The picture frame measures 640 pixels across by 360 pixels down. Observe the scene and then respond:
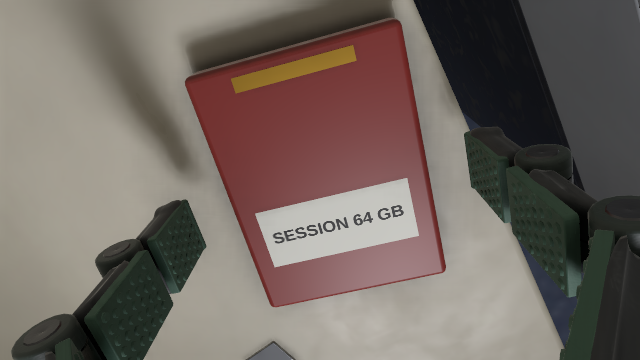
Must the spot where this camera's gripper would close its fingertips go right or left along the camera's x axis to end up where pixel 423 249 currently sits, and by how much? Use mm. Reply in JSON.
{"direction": "right", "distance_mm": 46}

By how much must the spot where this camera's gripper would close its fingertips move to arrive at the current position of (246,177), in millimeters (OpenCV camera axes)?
(-35, -10, 16)

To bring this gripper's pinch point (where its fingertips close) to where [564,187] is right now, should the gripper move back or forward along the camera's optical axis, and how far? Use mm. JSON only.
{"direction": "back", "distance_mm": 58}

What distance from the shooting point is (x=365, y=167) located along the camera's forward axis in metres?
0.184

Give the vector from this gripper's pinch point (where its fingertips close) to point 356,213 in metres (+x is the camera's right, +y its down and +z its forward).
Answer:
(0.014, 0.006, 0.022)

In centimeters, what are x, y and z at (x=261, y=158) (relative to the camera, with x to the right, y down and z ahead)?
(-2.5, -0.9, 18.3)

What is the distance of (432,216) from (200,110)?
112mm

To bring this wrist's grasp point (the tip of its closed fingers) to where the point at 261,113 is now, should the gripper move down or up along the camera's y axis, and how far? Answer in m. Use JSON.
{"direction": "up", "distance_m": 0.036}

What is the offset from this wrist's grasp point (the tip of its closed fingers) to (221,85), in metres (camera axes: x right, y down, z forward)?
(-0.043, -0.047, 0.001)

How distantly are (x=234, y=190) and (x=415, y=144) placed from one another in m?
0.082

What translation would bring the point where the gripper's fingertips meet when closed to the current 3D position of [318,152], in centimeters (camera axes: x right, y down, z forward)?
(-0.4, -2.1, 1.1)

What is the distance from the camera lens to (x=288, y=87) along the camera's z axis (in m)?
0.171

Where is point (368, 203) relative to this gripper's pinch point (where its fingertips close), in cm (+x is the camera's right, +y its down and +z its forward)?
(1.9, 0.2, 2.0)

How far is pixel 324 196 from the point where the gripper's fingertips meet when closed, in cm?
1.9

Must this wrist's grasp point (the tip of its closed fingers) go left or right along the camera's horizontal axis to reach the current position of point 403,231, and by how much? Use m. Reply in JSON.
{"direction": "right", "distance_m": 0.036}

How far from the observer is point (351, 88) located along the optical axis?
171mm

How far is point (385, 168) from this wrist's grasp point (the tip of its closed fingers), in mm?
32

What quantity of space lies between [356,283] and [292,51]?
0.113 meters

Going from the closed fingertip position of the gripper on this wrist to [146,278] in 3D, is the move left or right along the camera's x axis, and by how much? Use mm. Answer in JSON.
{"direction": "left", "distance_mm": 60}

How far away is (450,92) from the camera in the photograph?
0.189 metres
